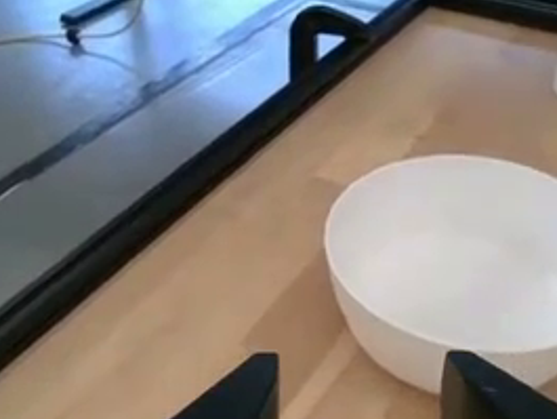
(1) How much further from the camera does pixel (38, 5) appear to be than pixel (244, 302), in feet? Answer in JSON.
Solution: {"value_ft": 8.8}
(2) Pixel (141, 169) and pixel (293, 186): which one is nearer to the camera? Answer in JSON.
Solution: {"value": "pixel (293, 186)"}
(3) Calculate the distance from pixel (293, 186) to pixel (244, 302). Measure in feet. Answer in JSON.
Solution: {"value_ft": 0.4}
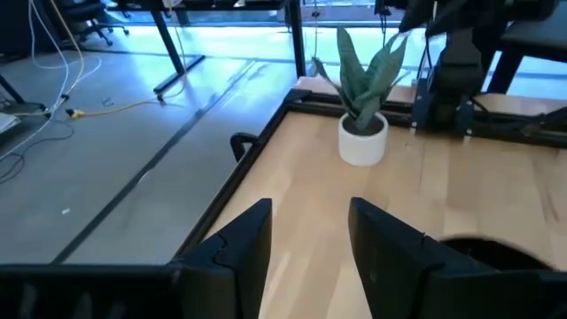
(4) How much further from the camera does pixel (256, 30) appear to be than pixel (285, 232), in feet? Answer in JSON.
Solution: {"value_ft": 10.2}
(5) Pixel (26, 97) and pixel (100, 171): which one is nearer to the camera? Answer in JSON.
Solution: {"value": "pixel (100, 171)"}
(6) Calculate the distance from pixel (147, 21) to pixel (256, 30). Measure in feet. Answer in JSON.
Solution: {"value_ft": 5.5}
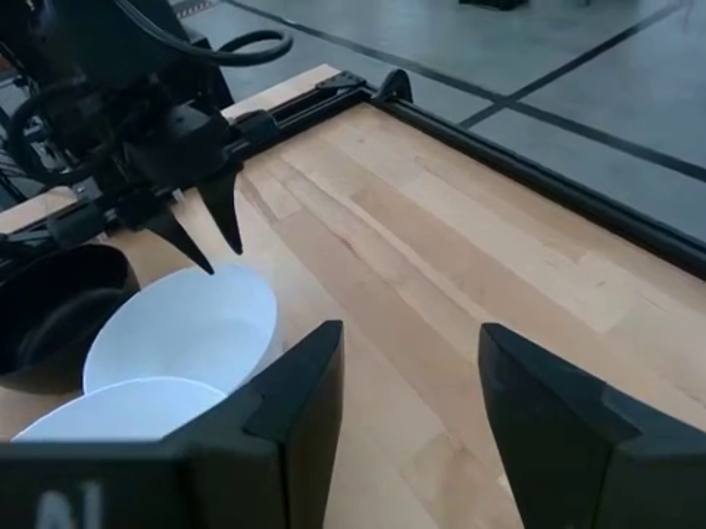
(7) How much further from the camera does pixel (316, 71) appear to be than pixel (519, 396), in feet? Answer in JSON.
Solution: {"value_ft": 2.5}
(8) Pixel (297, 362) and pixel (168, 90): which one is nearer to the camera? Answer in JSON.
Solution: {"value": "pixel (297, 362)"}
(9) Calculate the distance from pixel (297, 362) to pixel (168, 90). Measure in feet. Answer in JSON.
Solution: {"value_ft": 0.9}
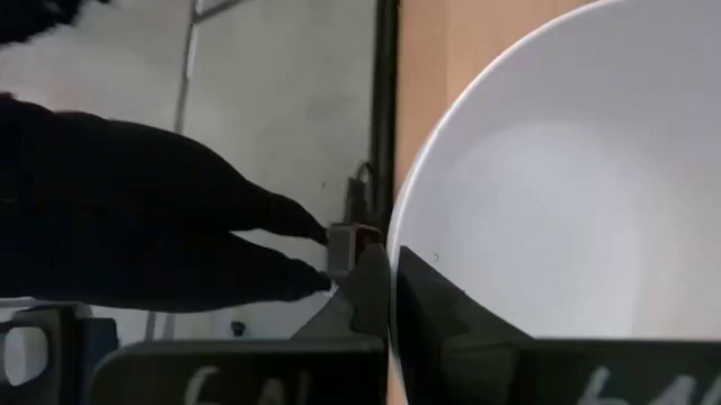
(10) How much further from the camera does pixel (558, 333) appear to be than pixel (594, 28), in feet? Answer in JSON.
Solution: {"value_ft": 0.1}
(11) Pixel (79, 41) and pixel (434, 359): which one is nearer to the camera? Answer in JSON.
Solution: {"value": "pixel (434, 359)"}
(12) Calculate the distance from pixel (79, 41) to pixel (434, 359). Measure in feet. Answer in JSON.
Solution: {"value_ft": 10.1}
